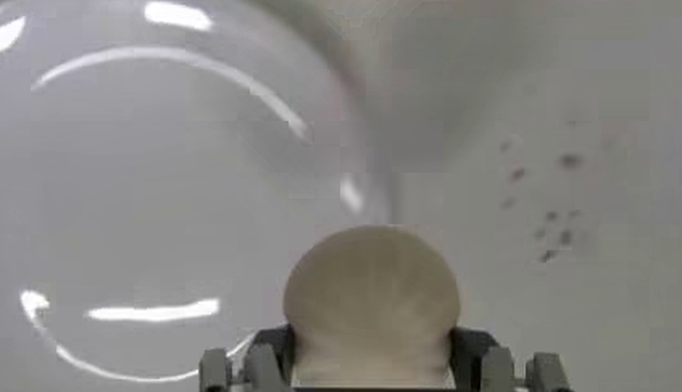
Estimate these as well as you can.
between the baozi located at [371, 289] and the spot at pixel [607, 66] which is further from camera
The spot at pixel [607, 66], it's more distant.
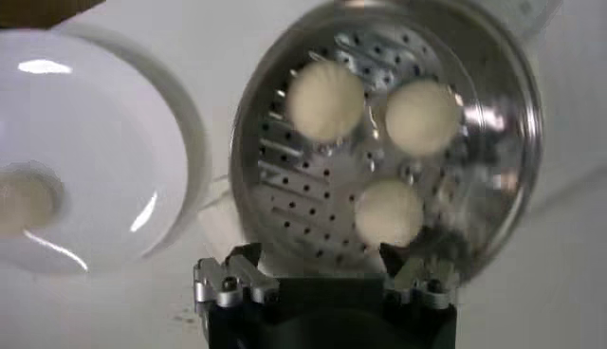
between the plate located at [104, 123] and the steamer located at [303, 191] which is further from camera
The plate, it's more distant.
